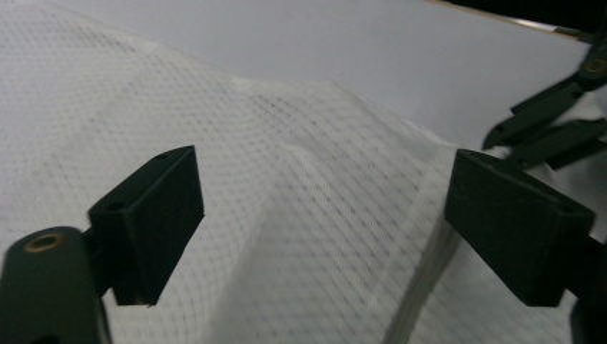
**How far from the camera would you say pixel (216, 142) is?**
It's roughly 20.0 cm from the lens.

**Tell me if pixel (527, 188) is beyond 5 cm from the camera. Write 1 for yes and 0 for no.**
1

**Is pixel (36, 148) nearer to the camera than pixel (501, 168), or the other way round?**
That's pixel (501, 168).

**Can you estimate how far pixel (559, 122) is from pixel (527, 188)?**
8.8 cm

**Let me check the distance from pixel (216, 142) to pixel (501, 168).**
They're about 16.2 cm apart.

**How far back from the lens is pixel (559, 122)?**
The camera is 13.3 cm from pixel (559, 122).

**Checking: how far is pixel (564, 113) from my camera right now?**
Somewhere near 13.2 cm.

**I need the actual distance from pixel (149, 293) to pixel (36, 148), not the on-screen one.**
roughly 18.9 cm

